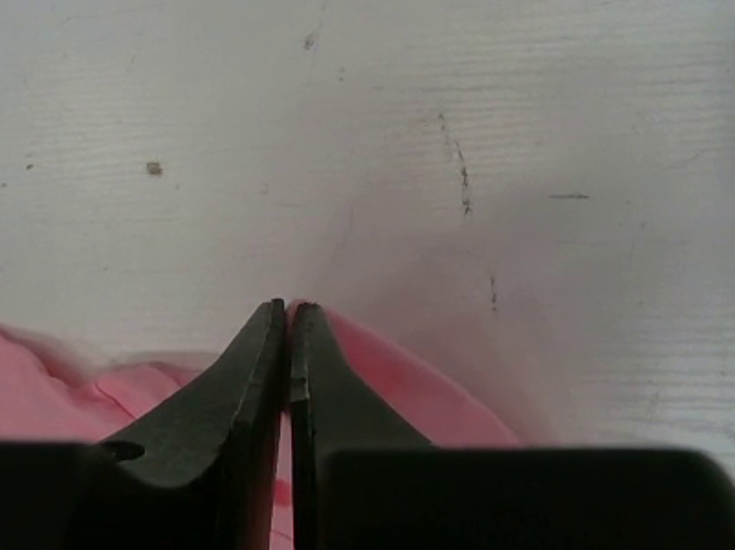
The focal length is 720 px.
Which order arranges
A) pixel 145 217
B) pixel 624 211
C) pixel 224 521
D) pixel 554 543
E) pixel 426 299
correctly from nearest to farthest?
pixel 554 543 → pixel 224 521 → pixel 624 211 → pixel 426 299 → pixel 145 217

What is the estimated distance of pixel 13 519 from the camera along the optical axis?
0.104ft

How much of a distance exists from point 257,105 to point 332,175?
3.6cm

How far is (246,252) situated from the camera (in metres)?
0.253

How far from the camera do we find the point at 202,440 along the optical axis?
0.081 m

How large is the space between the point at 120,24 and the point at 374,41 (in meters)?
0.095

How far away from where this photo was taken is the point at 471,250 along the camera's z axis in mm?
232

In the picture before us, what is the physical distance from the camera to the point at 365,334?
0.810ft

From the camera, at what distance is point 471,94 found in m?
0.222

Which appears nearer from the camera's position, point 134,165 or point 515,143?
point 515,143

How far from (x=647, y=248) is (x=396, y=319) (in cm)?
8.1

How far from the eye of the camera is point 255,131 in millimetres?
243

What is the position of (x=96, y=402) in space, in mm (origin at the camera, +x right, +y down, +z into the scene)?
(-108, 50, 280)

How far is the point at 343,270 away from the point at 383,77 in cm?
6.5

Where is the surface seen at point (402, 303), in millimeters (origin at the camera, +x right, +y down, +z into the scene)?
(11, 9, 242)

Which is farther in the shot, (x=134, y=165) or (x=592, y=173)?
(x=134, y=165)

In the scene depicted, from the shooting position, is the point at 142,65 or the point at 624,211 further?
the point at 142,65

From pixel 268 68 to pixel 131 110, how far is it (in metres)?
0.056

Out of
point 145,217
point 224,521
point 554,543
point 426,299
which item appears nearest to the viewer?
point 554,543

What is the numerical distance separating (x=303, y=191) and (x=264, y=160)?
0.017 m

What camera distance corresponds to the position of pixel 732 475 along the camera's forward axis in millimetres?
225

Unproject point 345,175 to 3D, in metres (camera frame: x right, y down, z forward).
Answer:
(-0.008, -0.033, 0.238)

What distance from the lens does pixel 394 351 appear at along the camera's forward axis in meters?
0.245
